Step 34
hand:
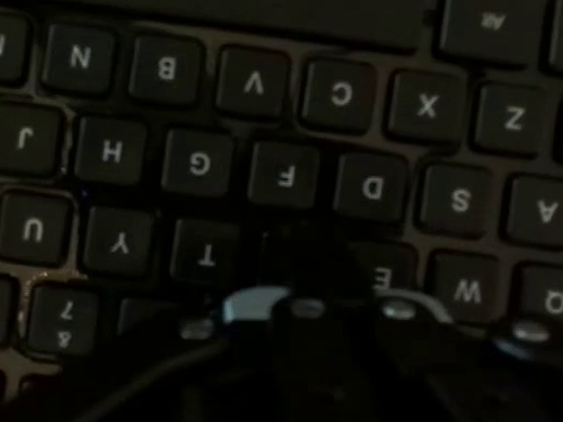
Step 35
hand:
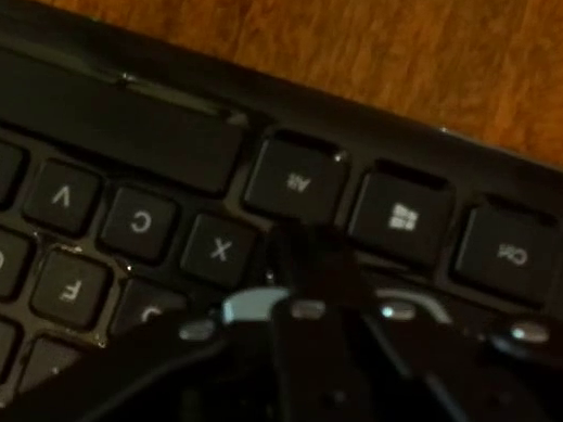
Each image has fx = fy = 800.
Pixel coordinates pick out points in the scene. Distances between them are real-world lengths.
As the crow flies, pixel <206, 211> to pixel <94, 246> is 26 millimeters.
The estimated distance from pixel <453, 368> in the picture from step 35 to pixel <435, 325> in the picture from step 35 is 20 millimeters.
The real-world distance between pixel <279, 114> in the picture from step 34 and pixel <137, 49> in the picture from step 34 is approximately 34 millimeters.
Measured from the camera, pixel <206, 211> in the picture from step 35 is 177 millimeters away.
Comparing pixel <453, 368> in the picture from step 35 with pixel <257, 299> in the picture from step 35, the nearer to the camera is pixel <453, 368> in the picture from step 35.
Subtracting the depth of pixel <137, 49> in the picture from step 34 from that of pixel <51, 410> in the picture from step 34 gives -70 millimeters.
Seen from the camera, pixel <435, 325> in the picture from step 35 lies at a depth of 130 millimeters.
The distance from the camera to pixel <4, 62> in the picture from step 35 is 180 millimeters.
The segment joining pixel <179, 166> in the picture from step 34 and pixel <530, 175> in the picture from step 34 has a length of 76 millimeters.
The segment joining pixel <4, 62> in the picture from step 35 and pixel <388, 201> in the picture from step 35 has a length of 94 millimeters.
